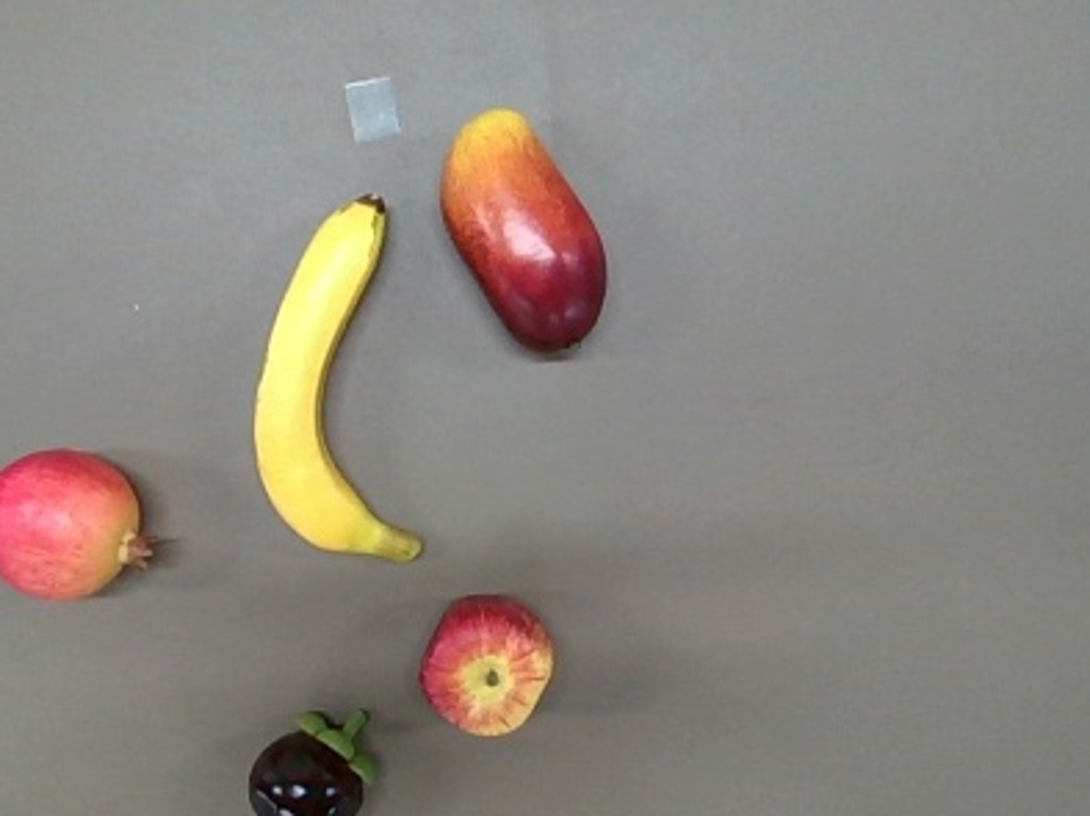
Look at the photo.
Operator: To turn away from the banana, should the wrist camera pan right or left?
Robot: right
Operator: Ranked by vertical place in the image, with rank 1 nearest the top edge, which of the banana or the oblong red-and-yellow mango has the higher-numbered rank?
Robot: the banana
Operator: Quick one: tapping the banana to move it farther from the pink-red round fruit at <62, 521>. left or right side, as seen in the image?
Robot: left
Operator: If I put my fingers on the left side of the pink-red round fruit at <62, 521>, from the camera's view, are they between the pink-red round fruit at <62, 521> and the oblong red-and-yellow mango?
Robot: no
